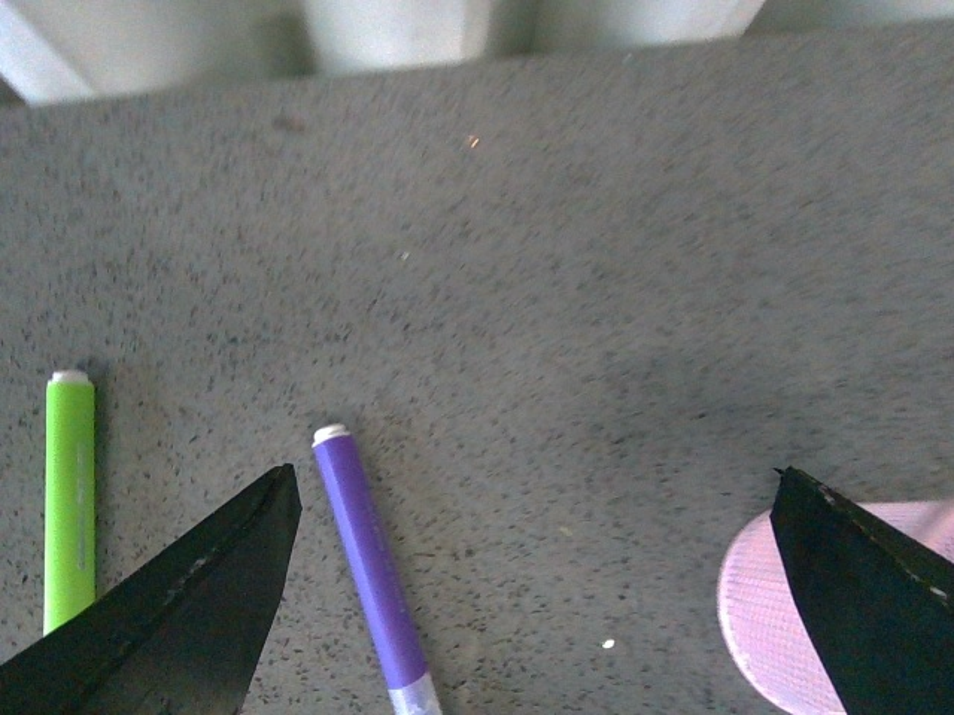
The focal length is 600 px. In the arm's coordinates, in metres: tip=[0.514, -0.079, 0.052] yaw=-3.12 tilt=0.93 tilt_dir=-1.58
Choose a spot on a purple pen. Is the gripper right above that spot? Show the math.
Purple pen: at (412, 693)
Where the gripper would land: (477, 564)
Gap right in the image ~ -0.023 m
Gap up in the image ~ -0.044 m
Image right, in the arm's axes = (cos(yaw), sin(yaw)) = (cos(-3.12), sin(-3.12)) = (-1.000, -0.022)
Image up, in the arm's axes = (-sin(yaw), cos(yaw)) = (0.022, -1.000)
Move = gap right * image right + gap up * image up = -0.023 * (-1.000, -0.022) + (-0.044) * (0.022, -1.000) = (0.022, 0.045) m
New position = tip + move = (0.514, -0.079) + (0.022, 0.045) = (0.536, -0.034) m
Distance to move = sqrt(0.022**2 + 0.045**2) = 0.050 m
Lined up (within 0.02 m)? 0.050 >= 0.02, so no
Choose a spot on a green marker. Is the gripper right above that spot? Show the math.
Green marker: at (70, 520)
Where the gripper would land: (477, 564)
Gap right in the image ~ -0.149 m
Gap up in the image ~ 0.011 m
Image right, in the arm's axes = (cos(yaw), sin(yaw)) = (cos(-3.12), sin(-3.12)) = (-1.000, -0.022)
Image up, in the arm's axes = (-sin(yaw), cos(yaw)) = (0.022, -1.000)
Move = gap right * image right + gap up * image up = -0.149 * (-1.000, -0.022) + 0.011 * (0.022, -1.000) = (0.149, -0.008) m
New position = tip + move = (0.514, -0.079) + (0.149, -0.008) = (0.663, -0.087) m
Distance to move = sqrt(0.149**2 + (-0.008)**2) = 0.149 m
Lined up (within 0.02 m)? 0.149 >= 0.02, so no
